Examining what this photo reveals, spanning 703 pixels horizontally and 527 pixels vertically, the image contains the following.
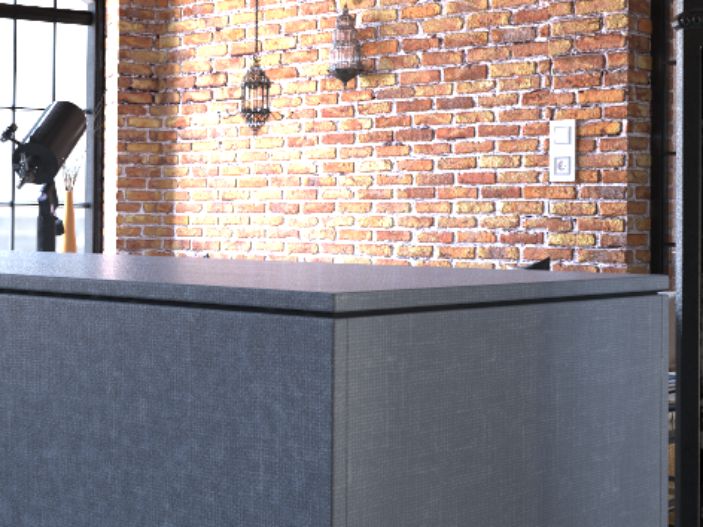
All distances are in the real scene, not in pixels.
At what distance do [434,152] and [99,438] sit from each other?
4651 millimetres

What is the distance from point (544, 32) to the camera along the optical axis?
556 cm

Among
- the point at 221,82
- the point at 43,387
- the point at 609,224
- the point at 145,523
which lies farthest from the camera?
the point at 221,82

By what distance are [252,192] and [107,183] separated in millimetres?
971

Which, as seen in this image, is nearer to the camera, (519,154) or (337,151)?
(519,154)

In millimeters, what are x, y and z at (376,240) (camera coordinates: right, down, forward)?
(116, -110, 6225)

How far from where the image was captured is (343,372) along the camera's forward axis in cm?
119

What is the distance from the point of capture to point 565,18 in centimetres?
549

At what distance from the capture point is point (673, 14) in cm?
537

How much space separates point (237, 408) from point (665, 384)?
2.00ft

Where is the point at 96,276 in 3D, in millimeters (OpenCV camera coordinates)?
(-286, 14, 1485)

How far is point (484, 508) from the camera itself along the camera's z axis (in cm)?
136

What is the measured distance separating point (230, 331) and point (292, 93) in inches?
212

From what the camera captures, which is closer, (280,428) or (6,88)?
(280,428)

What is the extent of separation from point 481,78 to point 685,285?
461 centimetres

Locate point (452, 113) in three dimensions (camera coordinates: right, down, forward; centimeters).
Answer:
(45, -67, 590)

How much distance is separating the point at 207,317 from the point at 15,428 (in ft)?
1.16

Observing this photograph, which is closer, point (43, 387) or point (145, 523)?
point (145, 523)

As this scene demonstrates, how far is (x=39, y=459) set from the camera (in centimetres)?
149

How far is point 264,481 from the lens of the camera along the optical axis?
1247mm

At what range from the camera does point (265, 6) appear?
6.70 metres

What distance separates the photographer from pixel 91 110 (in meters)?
7.35

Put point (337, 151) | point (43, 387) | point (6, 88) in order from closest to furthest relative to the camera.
point (43, 387), point (337, 151), point (6, 88)
